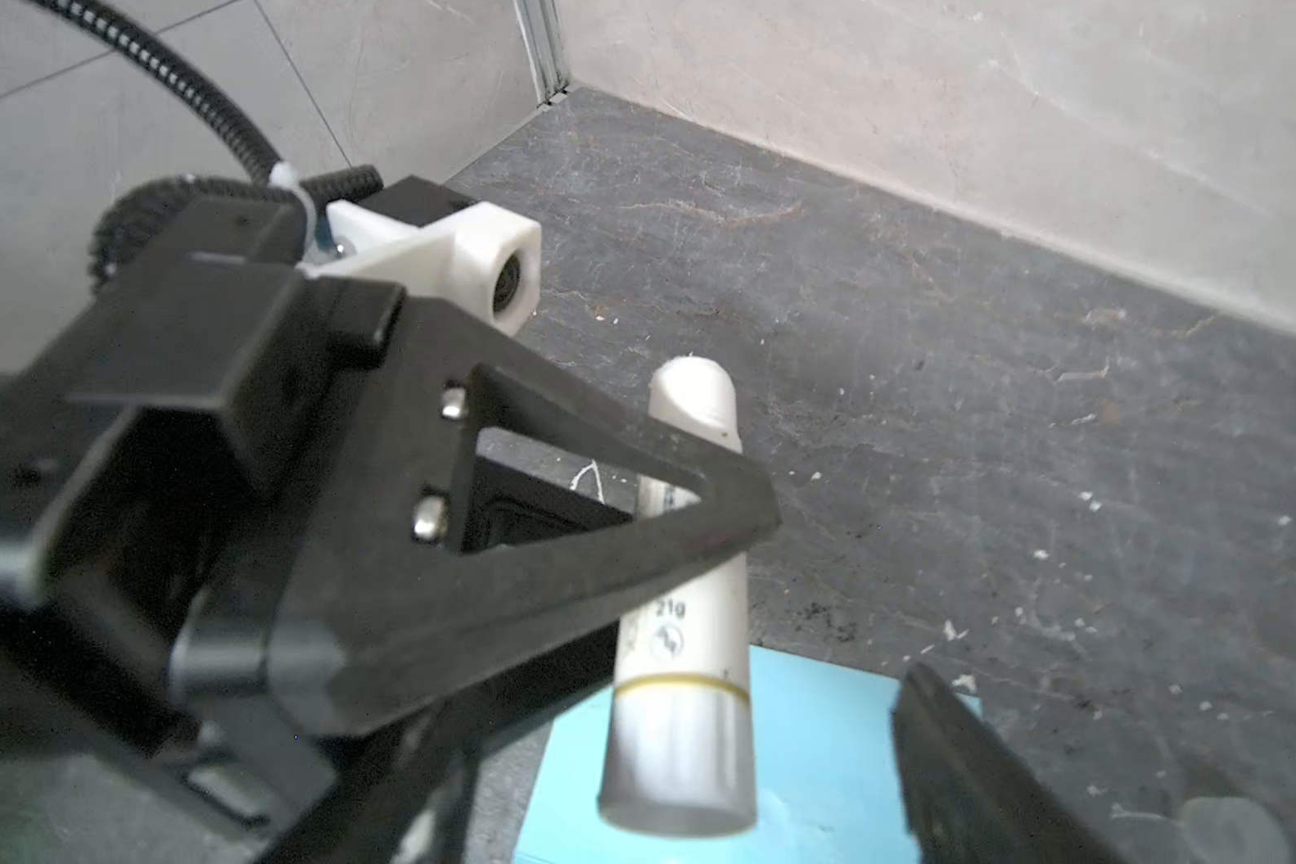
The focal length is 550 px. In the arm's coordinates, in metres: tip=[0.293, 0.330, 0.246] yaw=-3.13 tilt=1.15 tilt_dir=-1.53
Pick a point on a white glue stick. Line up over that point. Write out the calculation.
White glue stick: pixel (687, 648)
Going straight down, the gripper lands at: (684, 687)
Gap right in the picture ≈ 0.001 m
Gap up in the picture ≈ 0.005 m
Picture right, in the arm's axes = (cos(yaw), sin(yaw)) = (cos(-3.13), sin(-3.13)) = (-1.000, -0.012)
Picture up, in the arm's axes = (-sin(yaw), cos(yaw)) = (0.012, -1.000)
Move = gap right × picture right + gap up × picture up = 0.001 × (-1.000, -0.012) + 0.005 × (0.012, -1.000) = (-0.001, -0.005) m
Target = tip + move = (0.293, 0.330) + (-0.001, -0.005) = (0.292, 0.325) m
Distance to move = √((-0.001)² + (-0.005)²) = 0.005 m
Lined up before moving (within 0.02 m)? 0.005 < 0.02, so yes
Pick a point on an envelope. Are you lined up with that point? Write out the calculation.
Envelope: pixel (833, 731)
Going straight down, the gripper lands at: (684, 687)
Gap right in the picture ≈ 0.064 m
Gap up in the picture ≈ 0.024 m, ignoring height (the point only appears below the landing spot because of the viewpoint)
Picture right, in the arm's axes = (cos(yaw), sin(yaw)) = (cos(-3.13), sin(-3.13)) = (-1.000, -0.012)
Picture up, in the arm's axes = (-sin(yaw), cos(yaw)) = (0.012, -1.000)
Move = gap right × picture right + gap up × picture up = 0.064 × (-1.000, -0.012) + 0.024 × (0.012, -1.000) = (-0.064, -0.025) m
Target = tip + move = (0.293, 0.330) + (-0.064, -0.025) = (0.229, 0.305) m
Distance to move = √((-0.064)² + (-0.025)²) = 0.069 m
Lined up (within 0.02 m)? 0.069 ≥ 0.02, so no
